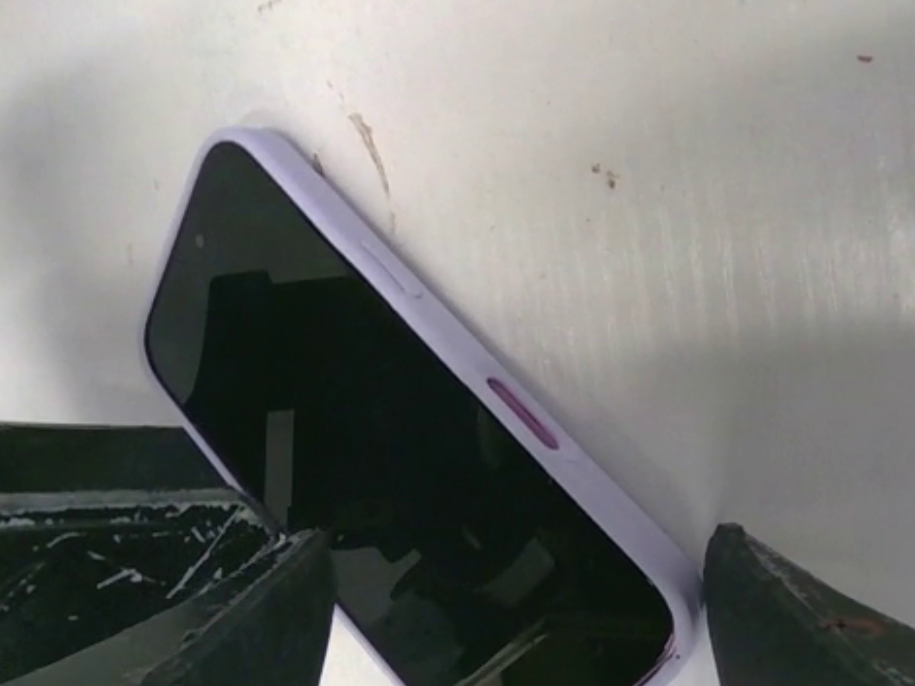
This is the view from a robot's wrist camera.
### Is the gripper currently to the right of the phone case near <630, 527>, so that it must move left?
no

### How far must you still advance to be level with the phone case near <630, 527>? Reply in plain English.
0.3 inches forward.

